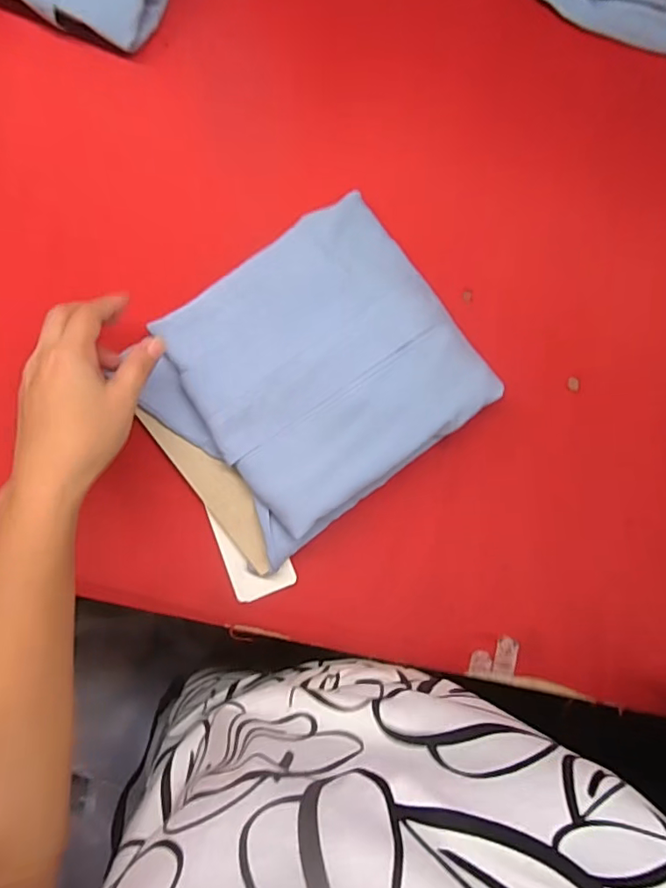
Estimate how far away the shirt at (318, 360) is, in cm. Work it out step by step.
Edges: (178, 469), (427, 283)
Real size ≈ 24.2 cm
Size in pixels = sqrt((427 - 178)^2 + (469 - 283)^2) = 311 px
Focal length ≈ 520 px
Depth = focal length * real size / size in pixels = 520 * 24.2 / 311 = 40.5 cm
